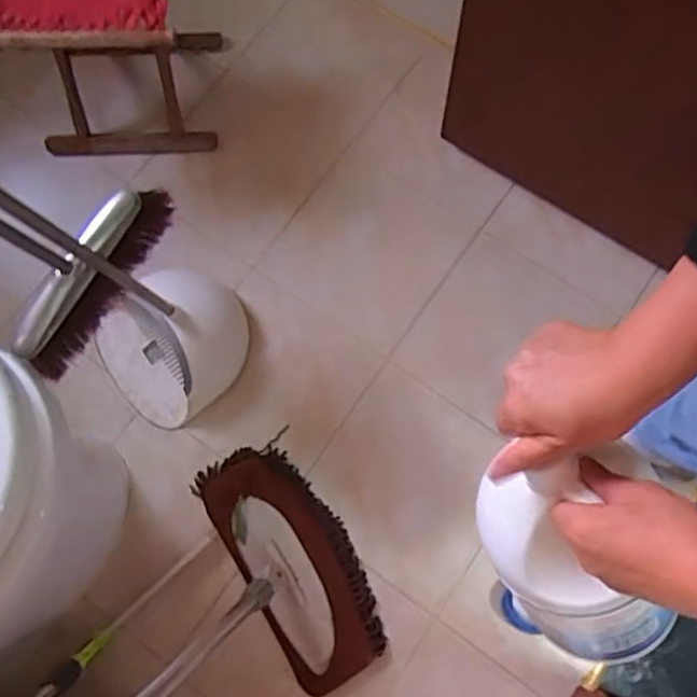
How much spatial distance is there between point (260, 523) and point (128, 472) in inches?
9.26

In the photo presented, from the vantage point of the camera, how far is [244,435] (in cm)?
115.8

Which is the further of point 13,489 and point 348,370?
point 348,370

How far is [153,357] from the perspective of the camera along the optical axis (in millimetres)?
1203

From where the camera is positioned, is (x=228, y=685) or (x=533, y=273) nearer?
(x=228, y=685)

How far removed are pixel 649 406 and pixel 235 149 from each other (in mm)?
1107

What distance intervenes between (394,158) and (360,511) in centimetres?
65.2

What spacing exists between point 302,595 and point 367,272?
0.56 m

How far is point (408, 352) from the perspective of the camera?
1203 mm

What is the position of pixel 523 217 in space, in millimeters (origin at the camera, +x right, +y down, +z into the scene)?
(326, -245, 1258)

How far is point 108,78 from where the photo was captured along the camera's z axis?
132.3cm

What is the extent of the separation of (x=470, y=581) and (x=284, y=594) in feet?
0.97

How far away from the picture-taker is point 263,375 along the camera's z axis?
1173 millimetres

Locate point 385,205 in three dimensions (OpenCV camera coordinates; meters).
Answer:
(0.069, -0.269, 1.272)

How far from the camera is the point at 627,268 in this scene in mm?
1208

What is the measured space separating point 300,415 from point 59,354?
400 mm

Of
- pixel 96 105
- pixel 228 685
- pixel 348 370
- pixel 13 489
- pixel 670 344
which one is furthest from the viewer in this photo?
pixel 96 105

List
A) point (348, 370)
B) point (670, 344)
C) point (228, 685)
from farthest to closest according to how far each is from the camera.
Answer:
point (348, 370), point (228, 685), point (670, 344)

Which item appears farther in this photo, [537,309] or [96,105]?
[96,105]

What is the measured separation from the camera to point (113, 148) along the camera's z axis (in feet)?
4.25

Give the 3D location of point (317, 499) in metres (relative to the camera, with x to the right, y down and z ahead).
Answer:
(-0.051, 0.250, 1.137)

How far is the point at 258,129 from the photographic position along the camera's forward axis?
4.419ft

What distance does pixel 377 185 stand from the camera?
1283mm
